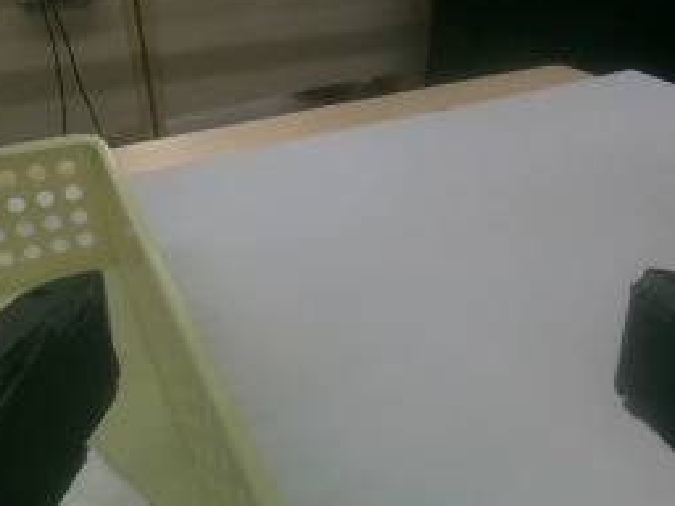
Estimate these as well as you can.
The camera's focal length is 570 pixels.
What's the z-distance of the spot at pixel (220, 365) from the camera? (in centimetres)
28.8 centimetres.
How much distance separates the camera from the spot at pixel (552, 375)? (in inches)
11.6 inches.
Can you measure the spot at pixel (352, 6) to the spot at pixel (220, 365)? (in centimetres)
166.6 centimetres.
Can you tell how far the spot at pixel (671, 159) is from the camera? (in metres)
0.503 metres.
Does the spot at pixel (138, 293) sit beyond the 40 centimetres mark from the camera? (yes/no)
No.
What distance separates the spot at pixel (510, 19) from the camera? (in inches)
58.7 inches.
